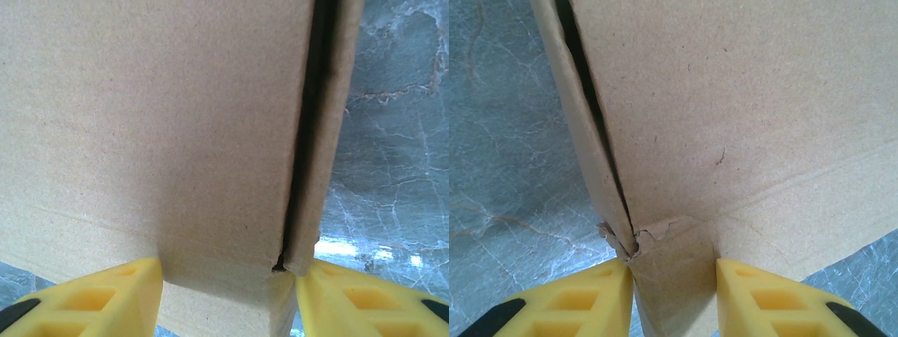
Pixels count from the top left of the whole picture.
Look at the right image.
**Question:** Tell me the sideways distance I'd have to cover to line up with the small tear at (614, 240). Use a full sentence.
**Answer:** For the fingers to line up with the small tear at (614, 240), the hand should shift 1.9 centimetres to the left.

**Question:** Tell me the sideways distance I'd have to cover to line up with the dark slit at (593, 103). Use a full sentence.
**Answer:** For the fingers to line up with the dark slit at (593, 103), the hand should shift 2.2 centimetres to the left.

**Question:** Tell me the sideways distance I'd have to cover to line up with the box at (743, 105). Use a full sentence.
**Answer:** For the fingers to line up with the box at (743, 105), the hand should shift 2.2 centimetres to the right.

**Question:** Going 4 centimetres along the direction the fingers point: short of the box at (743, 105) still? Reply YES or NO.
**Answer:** NO.

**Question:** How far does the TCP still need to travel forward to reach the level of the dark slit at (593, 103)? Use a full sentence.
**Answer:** Ignoring sideways offset, the dark slit at (593, 103) is ahead of the fingertips along the gripper's pointing direction by 0.6 centimetres.

